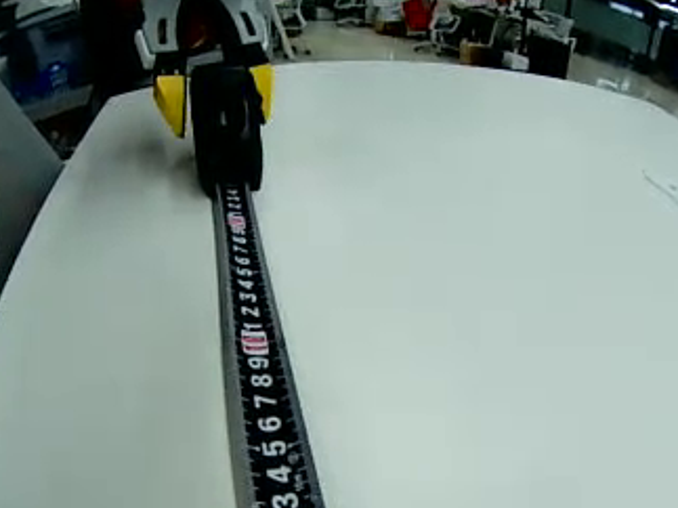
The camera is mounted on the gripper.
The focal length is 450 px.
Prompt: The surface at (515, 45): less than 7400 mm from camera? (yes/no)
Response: yes

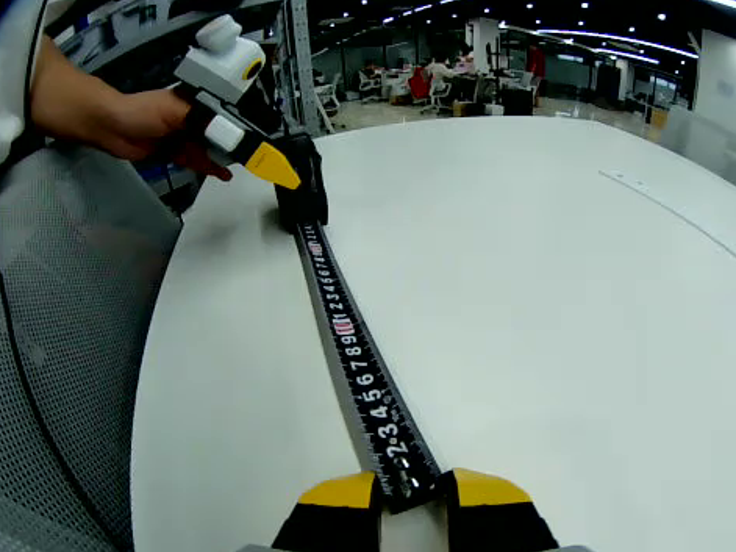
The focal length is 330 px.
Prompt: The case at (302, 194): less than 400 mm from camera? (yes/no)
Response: yes

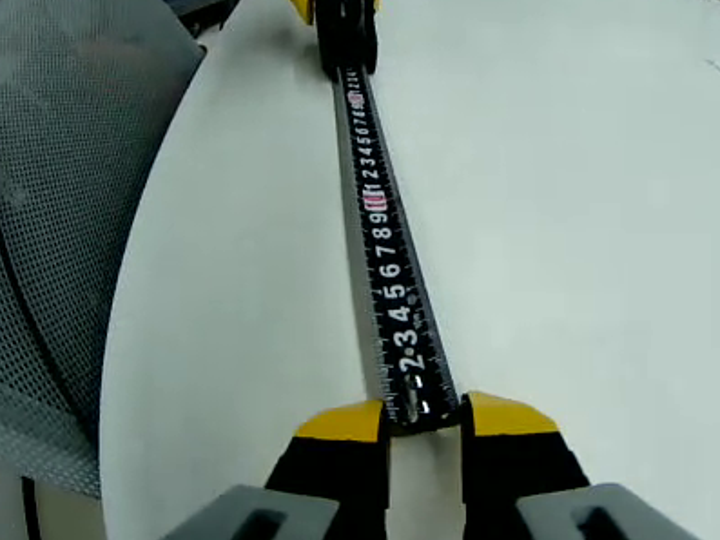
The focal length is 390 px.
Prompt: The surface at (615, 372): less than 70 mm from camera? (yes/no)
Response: no

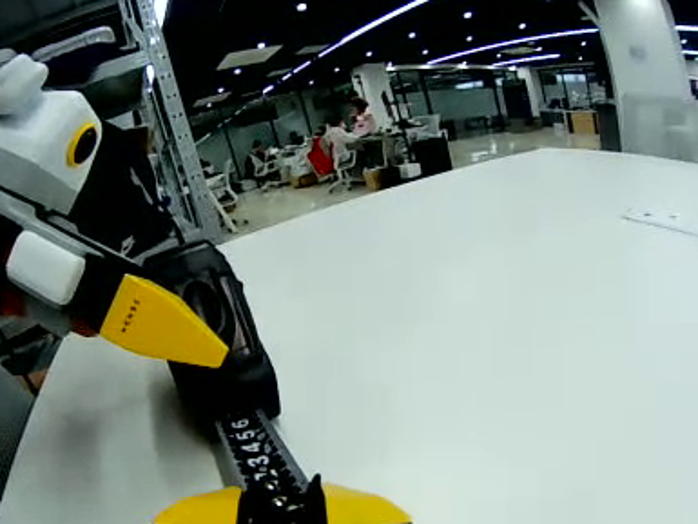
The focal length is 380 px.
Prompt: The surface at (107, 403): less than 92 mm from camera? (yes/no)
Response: no

